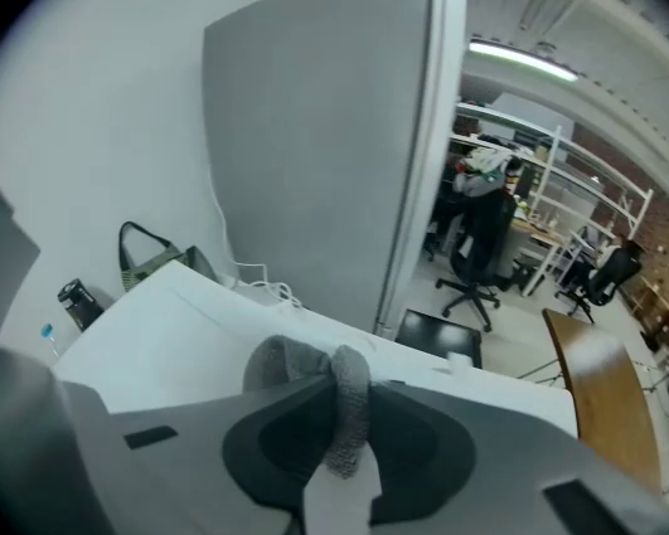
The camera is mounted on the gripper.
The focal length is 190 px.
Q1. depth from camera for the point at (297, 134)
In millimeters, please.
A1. 351 millimeters

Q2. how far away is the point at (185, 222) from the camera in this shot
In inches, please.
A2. 20.3 inches

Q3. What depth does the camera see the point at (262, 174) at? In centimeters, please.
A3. 42.7 centimeters

